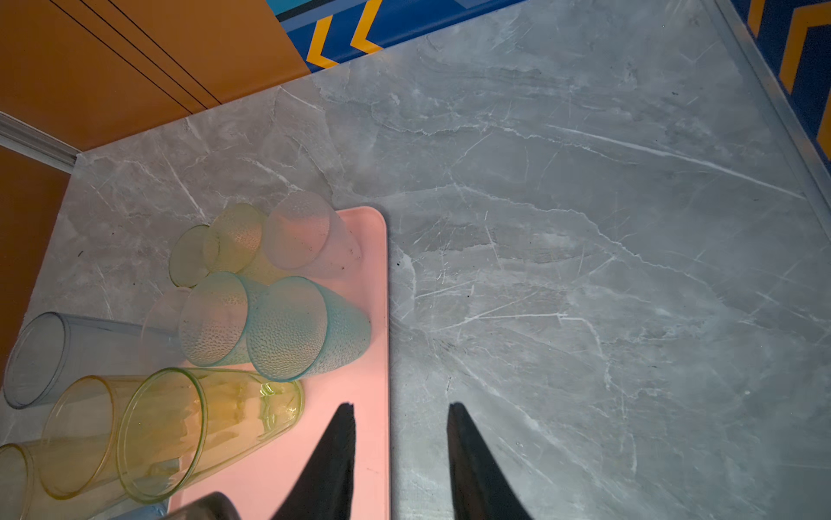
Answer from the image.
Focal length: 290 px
Input: I need to point straight at the tray at column 258, row 481. How much left/right, how much up/down?
Output: 168 millimetres left / 272 millimetres down
Input: Figure out whether the smoky grey translucent tumbler at column 67, row 347 lies left or right of the hand.
Output: left
